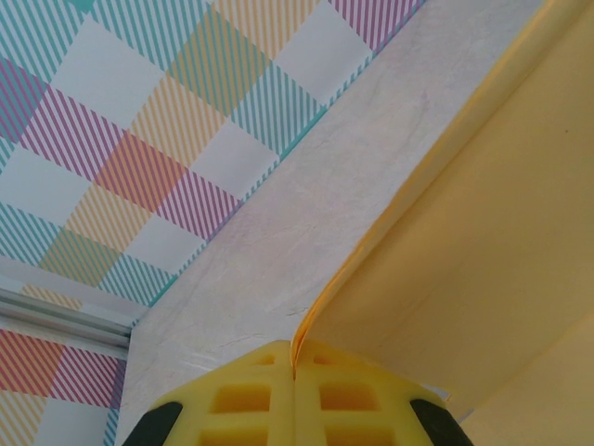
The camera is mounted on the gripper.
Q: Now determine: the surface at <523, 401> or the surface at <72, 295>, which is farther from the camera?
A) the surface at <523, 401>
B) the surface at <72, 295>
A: B) the surface at <72, 295>
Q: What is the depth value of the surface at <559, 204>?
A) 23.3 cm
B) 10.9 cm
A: B) 10.9 cm
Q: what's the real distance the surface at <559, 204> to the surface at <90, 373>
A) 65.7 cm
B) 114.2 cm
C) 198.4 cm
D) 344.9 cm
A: A) 65.7 cm
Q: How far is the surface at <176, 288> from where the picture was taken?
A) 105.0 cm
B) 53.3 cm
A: B) 53.3 cm
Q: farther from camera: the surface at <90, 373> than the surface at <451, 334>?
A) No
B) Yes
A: B) Yes
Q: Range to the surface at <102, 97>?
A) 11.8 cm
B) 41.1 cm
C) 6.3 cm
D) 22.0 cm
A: B) 41.1 cm
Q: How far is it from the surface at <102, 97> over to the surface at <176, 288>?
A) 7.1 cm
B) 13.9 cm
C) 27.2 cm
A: C) 27.2 cm
